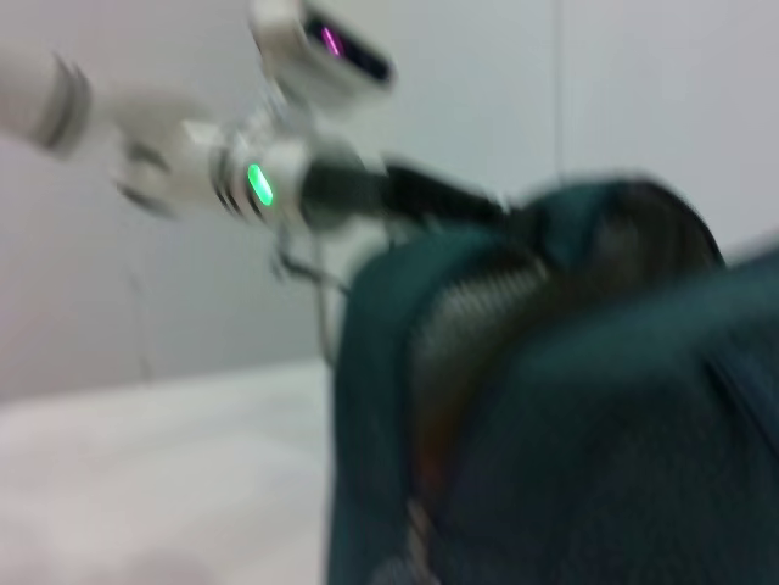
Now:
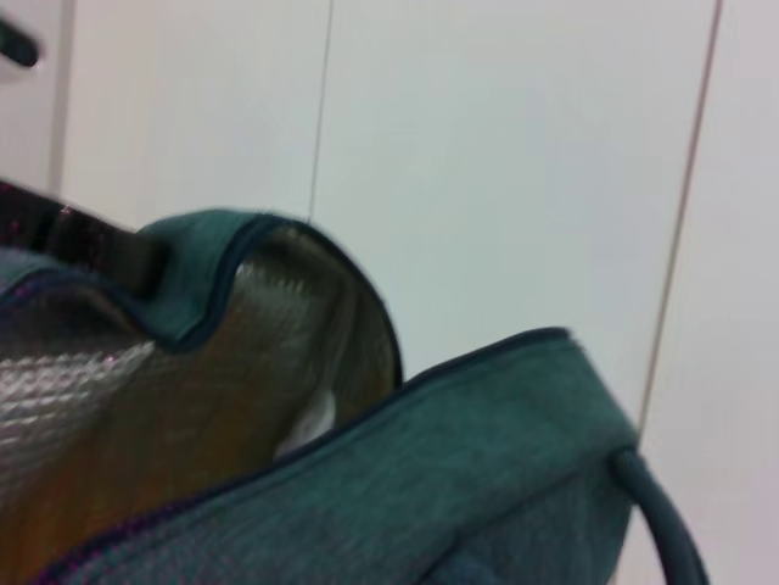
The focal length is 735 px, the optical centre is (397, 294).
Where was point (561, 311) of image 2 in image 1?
out of view
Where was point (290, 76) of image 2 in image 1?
[539, 60]
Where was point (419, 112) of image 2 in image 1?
[670, 73]
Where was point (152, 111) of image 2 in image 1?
[413, 111]
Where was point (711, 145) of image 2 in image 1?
out of view
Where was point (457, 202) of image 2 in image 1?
[716, 150]
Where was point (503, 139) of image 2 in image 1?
[758, 86]
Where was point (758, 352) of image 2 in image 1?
out of view
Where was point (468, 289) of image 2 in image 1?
[734, 228]
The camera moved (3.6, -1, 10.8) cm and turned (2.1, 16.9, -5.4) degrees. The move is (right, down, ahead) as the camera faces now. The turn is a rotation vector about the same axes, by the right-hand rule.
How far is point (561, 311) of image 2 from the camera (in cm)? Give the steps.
Same point in image 1: out of view, so can't triangulate
Estimated depth ≈ 47.7 cm
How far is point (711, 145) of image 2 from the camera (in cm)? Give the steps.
Same point in image 1: out of view, so can't triangulate
Estimated depth ≈ 40.4 cm
